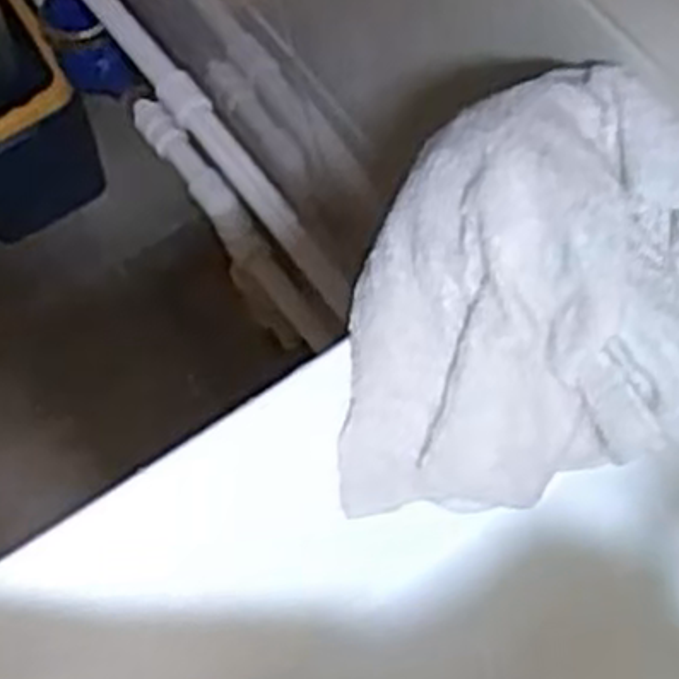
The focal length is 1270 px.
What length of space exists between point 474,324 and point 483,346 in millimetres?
10

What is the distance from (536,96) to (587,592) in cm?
19.8

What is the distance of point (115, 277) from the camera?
5.411 ft

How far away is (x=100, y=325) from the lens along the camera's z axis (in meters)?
1.688

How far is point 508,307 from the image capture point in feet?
1.485

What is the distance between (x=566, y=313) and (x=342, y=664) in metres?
0.175

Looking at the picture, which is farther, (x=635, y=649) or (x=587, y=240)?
(x=635, y=649)

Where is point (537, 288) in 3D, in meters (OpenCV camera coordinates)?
(0.072, -0.019, 0.458)

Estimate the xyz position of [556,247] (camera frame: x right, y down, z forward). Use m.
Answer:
(0.078, -0.033, 0.450)

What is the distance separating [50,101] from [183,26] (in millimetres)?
183

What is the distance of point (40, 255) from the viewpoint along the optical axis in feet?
5.466

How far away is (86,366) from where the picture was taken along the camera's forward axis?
170.8 cm

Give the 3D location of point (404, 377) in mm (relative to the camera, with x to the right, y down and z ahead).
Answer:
(25, 14, 477)

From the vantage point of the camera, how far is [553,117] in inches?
18.18

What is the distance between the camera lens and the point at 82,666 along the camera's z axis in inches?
18.93

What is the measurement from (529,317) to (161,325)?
1237mm

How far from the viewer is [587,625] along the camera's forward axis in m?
0.508

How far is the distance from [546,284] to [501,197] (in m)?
0.035

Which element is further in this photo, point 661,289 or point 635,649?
point 635,649

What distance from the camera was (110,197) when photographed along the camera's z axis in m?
1.594
